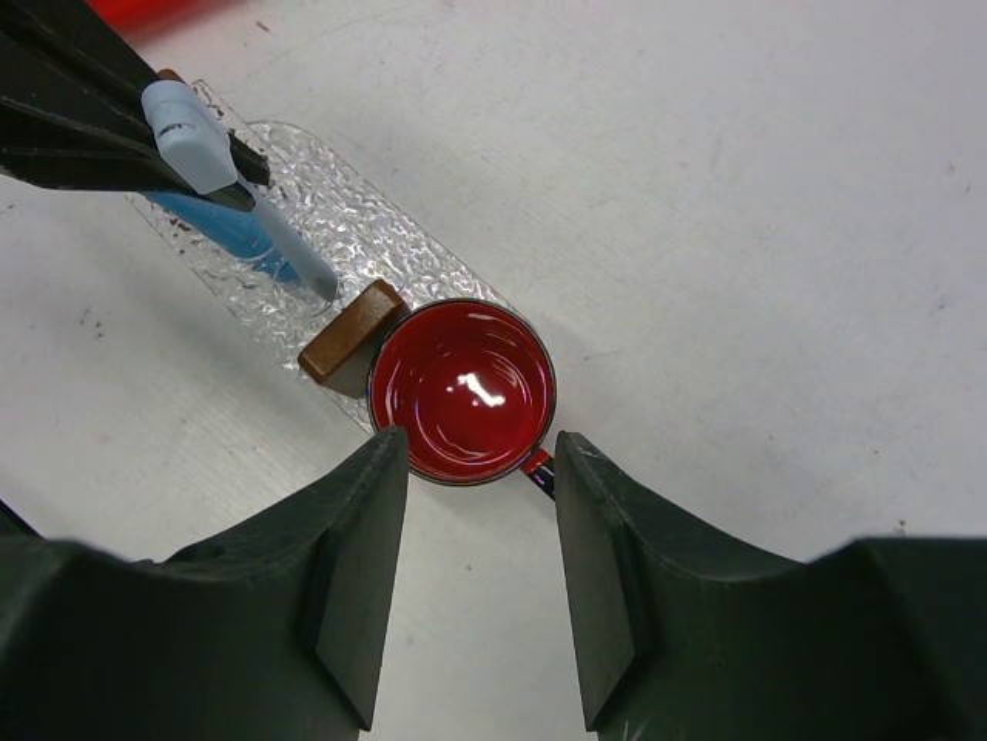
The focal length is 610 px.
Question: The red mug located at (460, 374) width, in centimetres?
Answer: 8.7 cm

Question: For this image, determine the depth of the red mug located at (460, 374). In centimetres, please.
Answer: 35.6 cm

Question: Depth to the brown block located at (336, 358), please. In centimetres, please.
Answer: 29.4 cm

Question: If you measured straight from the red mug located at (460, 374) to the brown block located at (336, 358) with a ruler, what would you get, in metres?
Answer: 0.084 m

